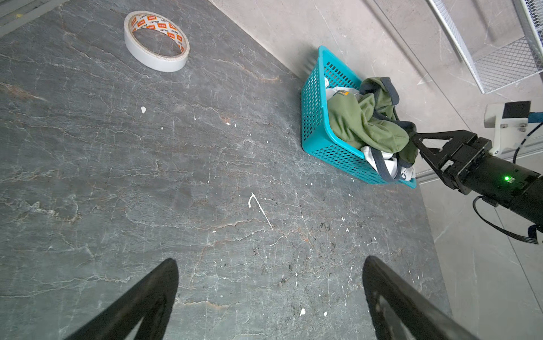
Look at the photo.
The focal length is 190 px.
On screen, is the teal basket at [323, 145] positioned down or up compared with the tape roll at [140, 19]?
down
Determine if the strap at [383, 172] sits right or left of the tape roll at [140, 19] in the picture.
right
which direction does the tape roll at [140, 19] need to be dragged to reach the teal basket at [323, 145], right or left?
right
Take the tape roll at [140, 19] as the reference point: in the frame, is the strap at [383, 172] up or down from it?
down
